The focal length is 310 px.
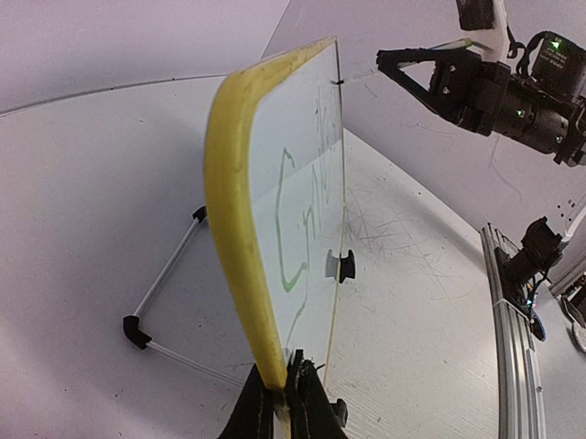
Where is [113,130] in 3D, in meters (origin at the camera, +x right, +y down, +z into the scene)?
(-0.217, -0.106, 0.343)

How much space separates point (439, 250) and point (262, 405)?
0.513 meters

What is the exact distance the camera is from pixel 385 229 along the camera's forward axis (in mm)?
463

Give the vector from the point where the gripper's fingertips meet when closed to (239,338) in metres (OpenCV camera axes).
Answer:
(-0.036, 0.046, 0.137)

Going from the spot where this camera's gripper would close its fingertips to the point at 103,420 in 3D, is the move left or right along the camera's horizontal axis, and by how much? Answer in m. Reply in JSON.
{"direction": "left", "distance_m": 0.112}

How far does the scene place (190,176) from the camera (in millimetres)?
347

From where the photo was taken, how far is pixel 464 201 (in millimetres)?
697

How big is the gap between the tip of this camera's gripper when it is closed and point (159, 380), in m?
0.134

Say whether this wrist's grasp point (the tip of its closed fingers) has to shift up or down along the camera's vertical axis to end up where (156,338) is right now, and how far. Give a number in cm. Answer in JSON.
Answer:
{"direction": "down", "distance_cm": 3.8}

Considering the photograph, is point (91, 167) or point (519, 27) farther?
point (519, 27)

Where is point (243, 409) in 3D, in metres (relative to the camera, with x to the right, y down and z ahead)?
(-0.010, 0.048, 0.066)

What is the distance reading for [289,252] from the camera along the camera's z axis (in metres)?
0.090

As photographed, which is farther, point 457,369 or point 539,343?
point 539,343

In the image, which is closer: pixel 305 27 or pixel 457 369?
pixel 457 369

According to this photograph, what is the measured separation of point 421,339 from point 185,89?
544 millimetres

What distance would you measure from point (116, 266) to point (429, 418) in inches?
12.47

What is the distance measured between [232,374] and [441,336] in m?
0.268

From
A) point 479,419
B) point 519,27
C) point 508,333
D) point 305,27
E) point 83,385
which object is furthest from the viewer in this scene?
point 305,27

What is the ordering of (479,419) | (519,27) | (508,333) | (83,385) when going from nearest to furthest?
1. (83,385)
2. (479,419)
3. (508,333)
4. (519,27)

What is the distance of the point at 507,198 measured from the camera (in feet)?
2.106

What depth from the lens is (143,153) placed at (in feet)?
1.109

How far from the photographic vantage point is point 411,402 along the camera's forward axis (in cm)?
24.2

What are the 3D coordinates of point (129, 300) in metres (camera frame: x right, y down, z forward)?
(-0.118, 0.065, 0.210)

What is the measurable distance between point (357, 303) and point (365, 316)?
0.70 inches

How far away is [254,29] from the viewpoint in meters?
0.670

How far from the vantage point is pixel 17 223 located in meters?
0.198

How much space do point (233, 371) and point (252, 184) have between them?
0.197 meters
